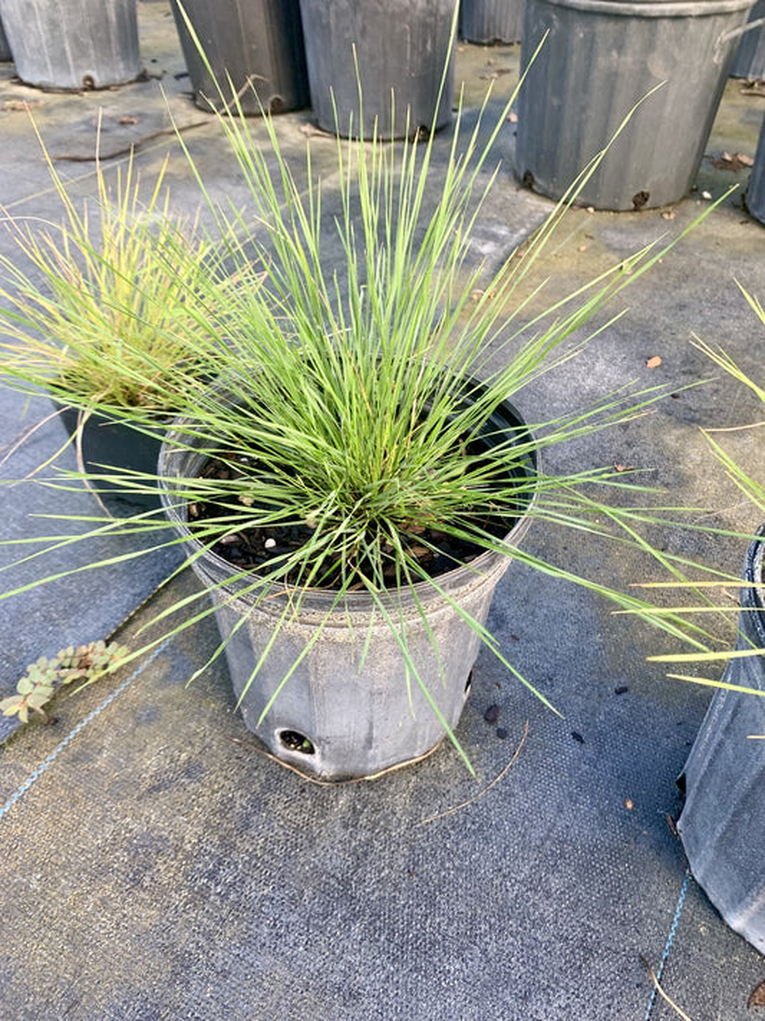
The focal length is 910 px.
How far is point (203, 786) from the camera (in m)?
0.68
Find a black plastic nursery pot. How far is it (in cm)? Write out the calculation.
Location: (346, 651)
Endpoints: (217, 611), (470, 685)
Size in the image = √((470 - 217)² + (685 - 611)²) = 264 px
Real size ≈ 17.5 cm
Distance from the camera = focal length · real size / size in the image = 910 · 17.5 / 264 = 60.3 cm
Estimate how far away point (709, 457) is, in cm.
95.6
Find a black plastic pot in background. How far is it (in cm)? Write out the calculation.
Location: (114, 457)
Endpoints: (55, 402), (151, 509)
Size in the image = √((151 - 55)² + (509 - 402)²) = 144 px
Real size ≈ 12.6 cm
Distance from the camera = focal length · real size / size in the image = 910 · 12.6 / 144 = 79.6 cm
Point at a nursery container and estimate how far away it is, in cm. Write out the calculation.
Location: (732, 777)
Endpoints: (726, 921), (764, 527)
Size in the image = √((764 - 726)² + (921 - 527)²) = 396 px
Real size ≈ 24.8 cm
Distance from the camera = focal length · real size / size in the image = 910 · 24.8 / 396 = 57.0 cm
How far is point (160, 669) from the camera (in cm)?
75.7
